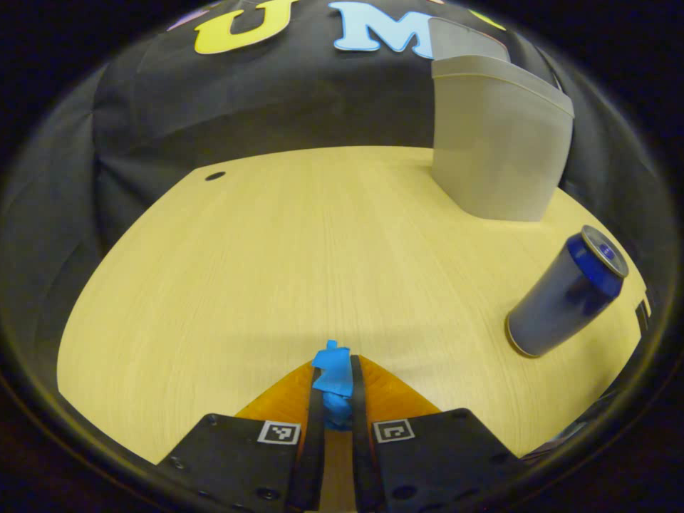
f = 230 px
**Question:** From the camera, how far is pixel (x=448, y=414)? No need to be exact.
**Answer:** I'd say 6cm.

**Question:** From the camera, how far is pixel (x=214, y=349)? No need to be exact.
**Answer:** I'd say 16cm.

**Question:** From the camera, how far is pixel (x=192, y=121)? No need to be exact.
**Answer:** I'd say 48cm.

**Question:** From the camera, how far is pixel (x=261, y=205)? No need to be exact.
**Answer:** I'd say 34cm.

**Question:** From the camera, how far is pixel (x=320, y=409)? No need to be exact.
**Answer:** I'd say 8cm.

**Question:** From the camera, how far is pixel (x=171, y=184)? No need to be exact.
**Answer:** I'd say 63cm.

